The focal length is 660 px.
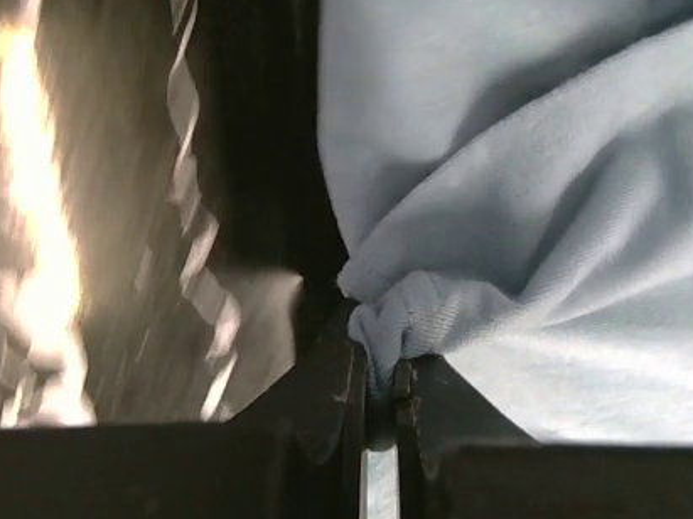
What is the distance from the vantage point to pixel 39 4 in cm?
11.7

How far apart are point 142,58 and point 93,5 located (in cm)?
1.2

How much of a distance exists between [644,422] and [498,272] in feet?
0.29

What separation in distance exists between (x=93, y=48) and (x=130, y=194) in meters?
0.03

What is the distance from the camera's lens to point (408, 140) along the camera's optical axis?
0.14m

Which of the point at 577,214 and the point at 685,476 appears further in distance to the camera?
the point at 577,214

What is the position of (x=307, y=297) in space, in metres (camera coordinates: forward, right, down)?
(0.159, -0.009, 0.009)

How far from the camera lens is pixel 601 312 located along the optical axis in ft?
0.55

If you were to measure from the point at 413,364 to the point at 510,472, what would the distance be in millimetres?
68

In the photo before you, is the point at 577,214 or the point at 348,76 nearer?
the point at 348,76

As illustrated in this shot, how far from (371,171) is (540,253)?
1.78 inches

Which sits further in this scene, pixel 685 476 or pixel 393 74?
pixel 393 74

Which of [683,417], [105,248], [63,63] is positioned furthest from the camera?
[683,417]

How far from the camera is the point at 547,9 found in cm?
13.2

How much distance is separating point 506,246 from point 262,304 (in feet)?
0.19

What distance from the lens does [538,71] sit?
5.45 inches

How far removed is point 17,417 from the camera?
16.0 centimetres

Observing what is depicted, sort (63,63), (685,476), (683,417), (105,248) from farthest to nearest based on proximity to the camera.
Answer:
(683,417) > (105,248) > (63,63) > (685,476)

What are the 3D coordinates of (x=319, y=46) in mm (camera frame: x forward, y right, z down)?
(130, -5, -42)

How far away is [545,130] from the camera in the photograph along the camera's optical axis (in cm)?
14.1

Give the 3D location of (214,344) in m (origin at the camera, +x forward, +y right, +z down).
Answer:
(0.161, -0.031, 0.020)

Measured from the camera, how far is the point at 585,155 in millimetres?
147

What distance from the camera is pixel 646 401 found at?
0.19m
